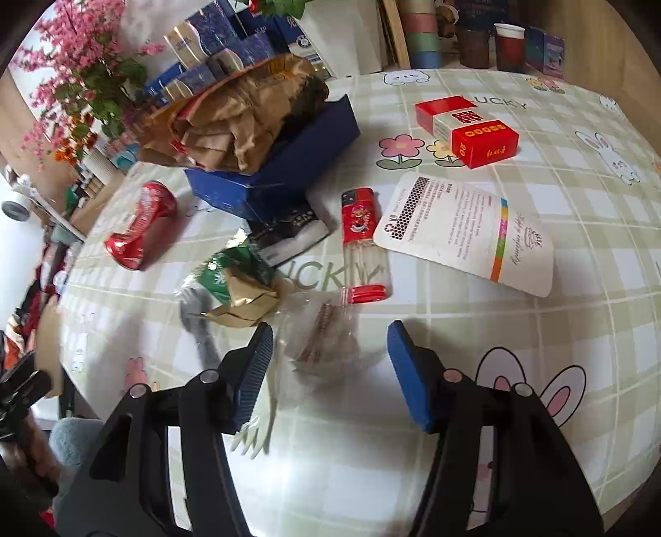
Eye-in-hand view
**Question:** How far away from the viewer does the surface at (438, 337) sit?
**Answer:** about 0.119 meters

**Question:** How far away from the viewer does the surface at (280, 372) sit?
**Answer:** about 0.134 meters

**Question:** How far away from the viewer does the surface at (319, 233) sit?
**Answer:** about 0.167 meters

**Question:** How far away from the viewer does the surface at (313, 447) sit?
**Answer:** about 0.107 meters

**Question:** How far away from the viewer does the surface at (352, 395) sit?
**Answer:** about 0.117 meters

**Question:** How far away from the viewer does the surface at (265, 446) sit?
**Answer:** about 0.112 meters

